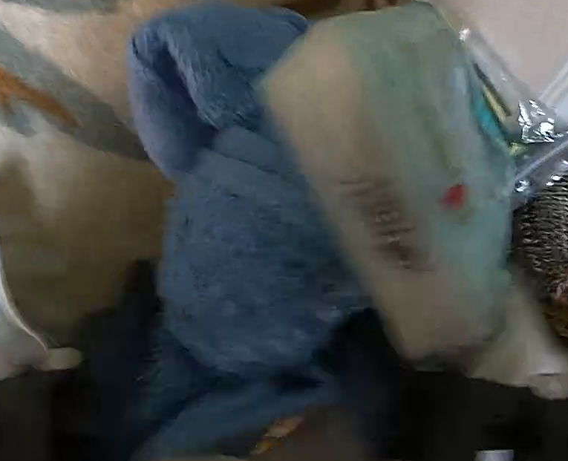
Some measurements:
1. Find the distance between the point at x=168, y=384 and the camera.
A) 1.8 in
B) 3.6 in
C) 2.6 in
B
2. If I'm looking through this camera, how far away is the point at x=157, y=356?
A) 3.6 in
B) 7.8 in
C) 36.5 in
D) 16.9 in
A
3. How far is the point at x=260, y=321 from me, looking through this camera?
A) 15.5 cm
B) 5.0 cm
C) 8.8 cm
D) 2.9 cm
C
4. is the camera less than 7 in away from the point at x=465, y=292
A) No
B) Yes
B
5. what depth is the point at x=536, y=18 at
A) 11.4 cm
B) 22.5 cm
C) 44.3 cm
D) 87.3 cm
A
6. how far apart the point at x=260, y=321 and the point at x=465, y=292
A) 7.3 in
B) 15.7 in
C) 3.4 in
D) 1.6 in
D
